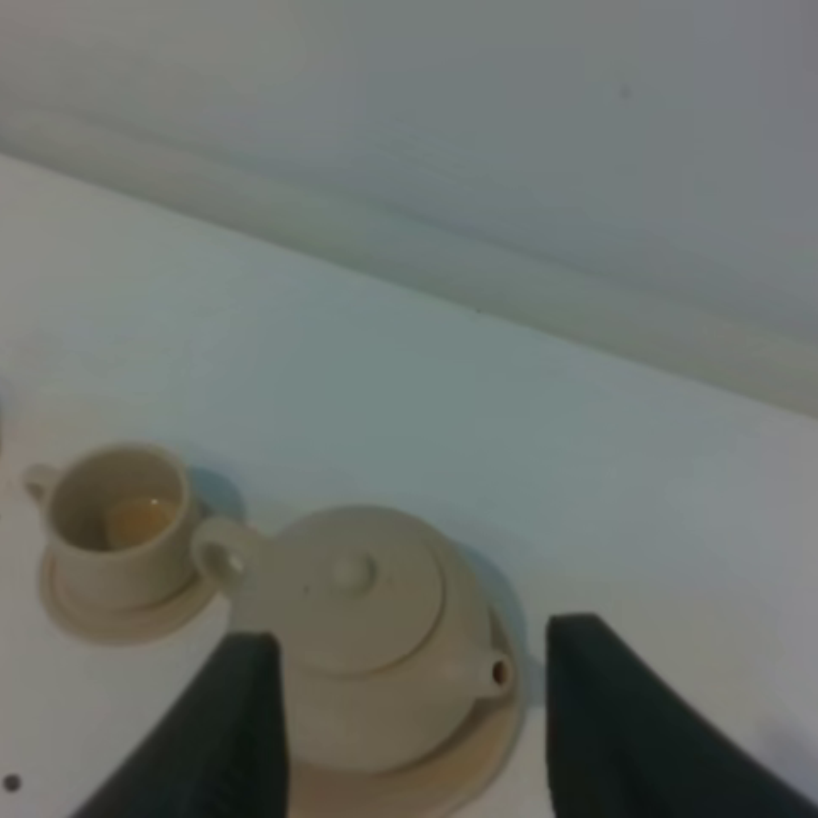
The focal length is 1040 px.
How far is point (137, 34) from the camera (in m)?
0.536
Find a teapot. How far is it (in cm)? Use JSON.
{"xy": [372, 604], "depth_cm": 31.4}
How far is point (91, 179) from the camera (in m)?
0.606
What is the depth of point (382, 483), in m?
0.432
